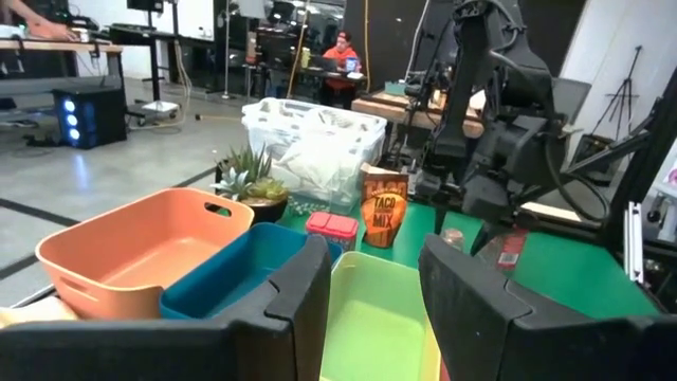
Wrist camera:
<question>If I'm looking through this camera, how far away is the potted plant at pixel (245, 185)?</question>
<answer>54.3 centimeters</answer>
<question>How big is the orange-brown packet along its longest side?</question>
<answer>12.9 centimeters</answer>
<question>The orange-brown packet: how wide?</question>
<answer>7.8 centimeters</answer>
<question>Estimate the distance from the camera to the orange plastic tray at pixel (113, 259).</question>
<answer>42.9 centimeters</answer>
